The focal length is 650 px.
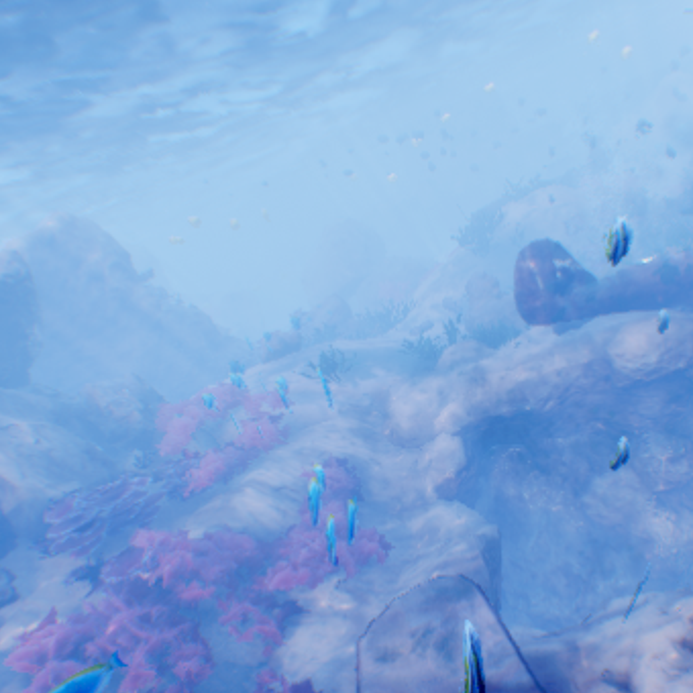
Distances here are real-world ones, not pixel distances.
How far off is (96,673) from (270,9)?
23.4 m

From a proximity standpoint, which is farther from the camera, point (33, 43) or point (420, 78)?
point (420, 78)

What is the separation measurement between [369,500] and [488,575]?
5.07 m

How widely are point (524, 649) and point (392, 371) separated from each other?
43.9ft

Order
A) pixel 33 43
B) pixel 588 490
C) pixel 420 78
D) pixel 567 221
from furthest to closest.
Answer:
pixel 420 78
pixel 567 221
pixel 33 43
pixel 588 490

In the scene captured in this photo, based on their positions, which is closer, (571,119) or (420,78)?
(420,78)

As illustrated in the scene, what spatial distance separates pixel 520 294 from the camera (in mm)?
14308

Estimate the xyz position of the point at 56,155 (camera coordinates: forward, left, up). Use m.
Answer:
(31.72, 12.17, 7.93)

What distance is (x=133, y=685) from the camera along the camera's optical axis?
9.99 m

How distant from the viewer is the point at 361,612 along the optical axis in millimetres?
11277

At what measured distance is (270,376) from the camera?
22.5 metres

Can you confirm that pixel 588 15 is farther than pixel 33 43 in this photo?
Yes

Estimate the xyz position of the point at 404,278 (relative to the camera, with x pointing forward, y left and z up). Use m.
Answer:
(37.41, -3.52, 3.66)

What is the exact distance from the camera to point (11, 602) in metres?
12.2

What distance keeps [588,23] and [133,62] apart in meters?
47.3

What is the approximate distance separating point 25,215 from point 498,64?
40.5m

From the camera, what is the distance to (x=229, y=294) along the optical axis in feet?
162

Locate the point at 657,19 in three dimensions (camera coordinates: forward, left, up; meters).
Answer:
(77.14, -36.98, 38.11)

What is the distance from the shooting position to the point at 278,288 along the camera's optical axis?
59665mm

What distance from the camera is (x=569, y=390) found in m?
15.6

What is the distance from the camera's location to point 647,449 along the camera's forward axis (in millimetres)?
14363

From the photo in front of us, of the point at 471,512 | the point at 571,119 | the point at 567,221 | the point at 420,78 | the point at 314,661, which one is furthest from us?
the point at 571,119

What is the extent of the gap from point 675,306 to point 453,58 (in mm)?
37757
